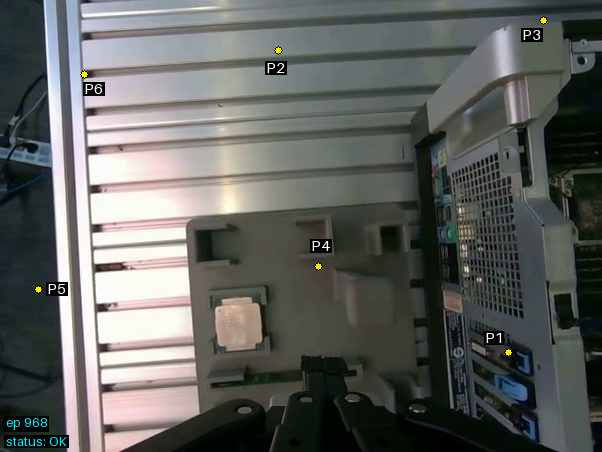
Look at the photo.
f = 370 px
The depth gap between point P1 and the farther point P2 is 0.129 meters.
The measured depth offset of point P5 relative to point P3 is 0.777 meters.
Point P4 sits 0.369 meters from the camera.
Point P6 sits 0.378 meters from the camera.
